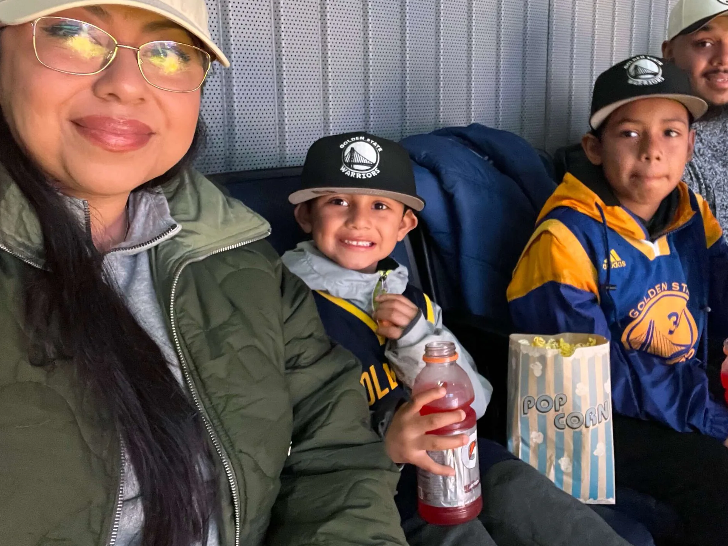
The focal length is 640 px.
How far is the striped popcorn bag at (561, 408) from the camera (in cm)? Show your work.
Edges: (584, 333), (584, 503)
Real span: about 35.3 cm
Span in pixels = 503 - 333 = 170 px
Distance from the camera = focal length * real span / span in pixels = 640 * 35.3 / 170 = 132.9 cm
